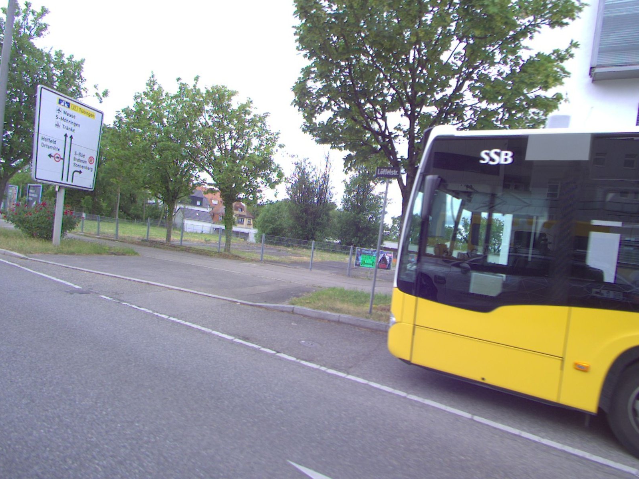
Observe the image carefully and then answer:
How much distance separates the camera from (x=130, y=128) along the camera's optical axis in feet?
62.8

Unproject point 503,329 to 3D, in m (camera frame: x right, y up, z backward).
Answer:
(1.85, -0.87, -3.83)

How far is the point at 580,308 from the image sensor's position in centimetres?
345

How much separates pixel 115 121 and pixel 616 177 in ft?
75.1

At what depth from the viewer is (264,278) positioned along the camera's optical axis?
12258mm

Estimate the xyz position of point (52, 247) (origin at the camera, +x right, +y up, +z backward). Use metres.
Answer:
(-9.00, -0.27, -13.96)

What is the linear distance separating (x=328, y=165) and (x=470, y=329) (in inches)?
1674

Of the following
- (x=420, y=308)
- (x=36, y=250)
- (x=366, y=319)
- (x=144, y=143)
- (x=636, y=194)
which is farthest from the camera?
(x=144, y=143)

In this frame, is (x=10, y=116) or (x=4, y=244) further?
(x=10, y=116)

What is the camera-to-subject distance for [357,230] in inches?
1646

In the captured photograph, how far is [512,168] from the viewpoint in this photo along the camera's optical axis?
3.84 metres

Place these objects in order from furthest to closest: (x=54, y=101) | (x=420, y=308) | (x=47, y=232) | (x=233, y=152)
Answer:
1. (x=233, y=152)
2. (x=47, y=232)
3. (x=54, y=101)
4. (x=420, y=308)

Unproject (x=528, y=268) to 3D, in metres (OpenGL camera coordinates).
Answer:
(2.14, -0.28, -3.90)

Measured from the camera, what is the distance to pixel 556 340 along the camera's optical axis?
3.59 meters

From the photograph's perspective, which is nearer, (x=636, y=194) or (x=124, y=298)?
(x=636, y=194)

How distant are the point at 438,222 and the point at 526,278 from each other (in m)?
1.05

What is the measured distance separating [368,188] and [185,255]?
1104 inches

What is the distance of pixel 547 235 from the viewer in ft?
12.0

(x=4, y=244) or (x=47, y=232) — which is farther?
(x=47, y=232)

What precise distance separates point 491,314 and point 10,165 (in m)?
21.1

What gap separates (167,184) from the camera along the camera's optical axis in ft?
69.3

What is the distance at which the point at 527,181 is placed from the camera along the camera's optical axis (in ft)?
12.5

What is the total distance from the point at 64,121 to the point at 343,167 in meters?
11.1
